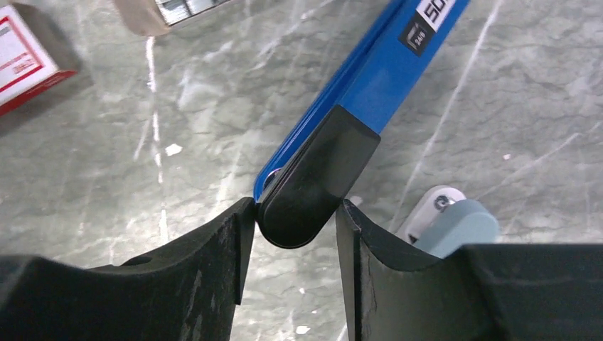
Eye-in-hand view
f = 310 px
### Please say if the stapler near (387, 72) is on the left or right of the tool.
For the stapler near (387, 72), it's right.

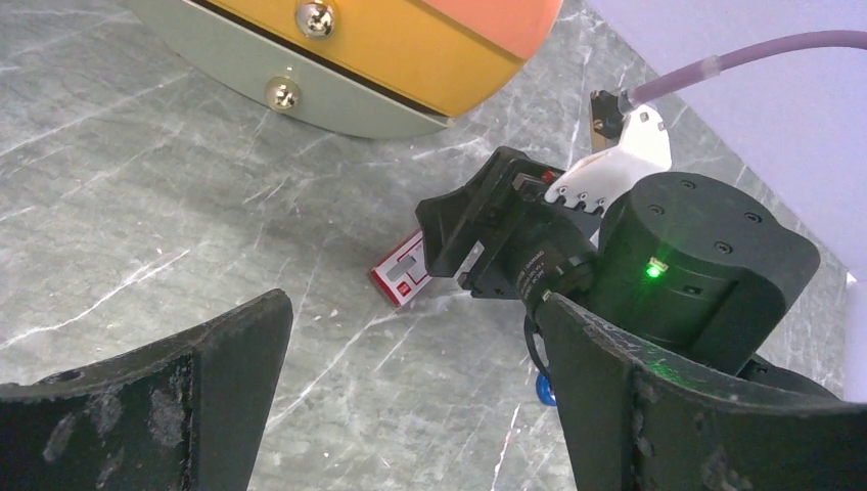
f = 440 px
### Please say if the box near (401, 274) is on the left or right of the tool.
For the box near (401, 274), it's left.

